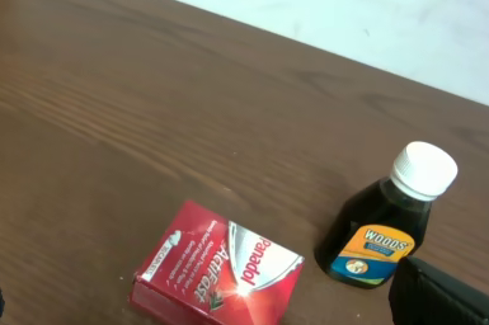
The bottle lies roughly 0.206 m from the fingertips.
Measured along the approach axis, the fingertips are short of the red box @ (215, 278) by 0.109 m.
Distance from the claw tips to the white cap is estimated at 0.192 m.
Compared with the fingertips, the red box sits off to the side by 0.018 m right.
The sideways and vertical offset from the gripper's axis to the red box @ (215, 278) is 0.018 m right and 0.109 m down.
